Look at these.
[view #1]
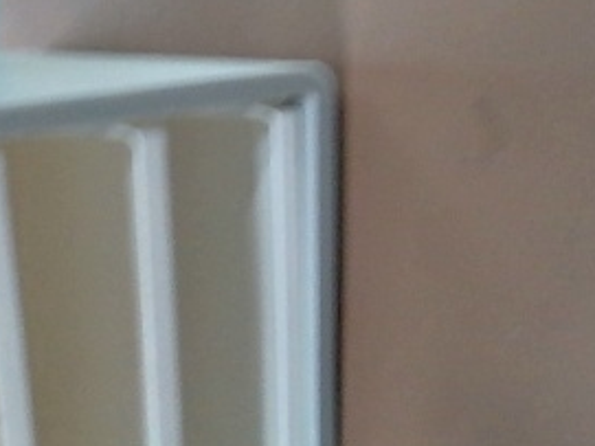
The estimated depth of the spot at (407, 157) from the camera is 35 cm.
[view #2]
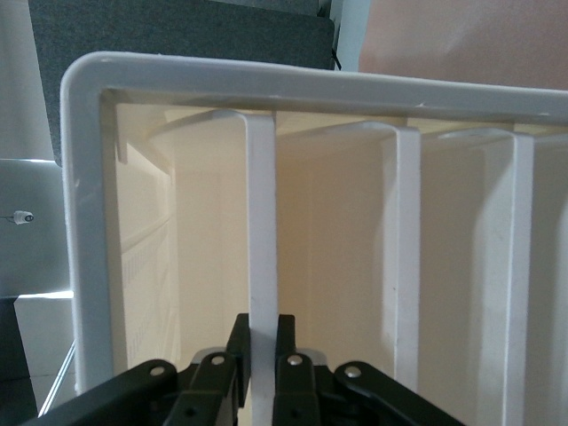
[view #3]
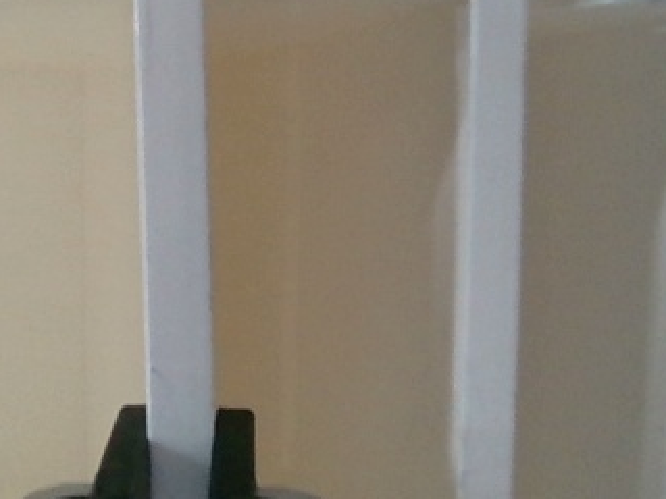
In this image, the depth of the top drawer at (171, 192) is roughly 13 cm.
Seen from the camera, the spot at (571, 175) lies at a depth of 22 cm.
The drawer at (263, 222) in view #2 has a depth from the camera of 13 cm.
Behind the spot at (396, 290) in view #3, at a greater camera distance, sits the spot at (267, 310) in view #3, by 6 cm.
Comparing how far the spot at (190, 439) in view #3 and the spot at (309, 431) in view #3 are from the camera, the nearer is the spot at (190, 439) in view #3.
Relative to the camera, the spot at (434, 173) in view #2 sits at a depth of 20 cm.
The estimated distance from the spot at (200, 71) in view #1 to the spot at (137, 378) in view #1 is 14 cm.
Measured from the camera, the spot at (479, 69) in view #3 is 16 cm away.
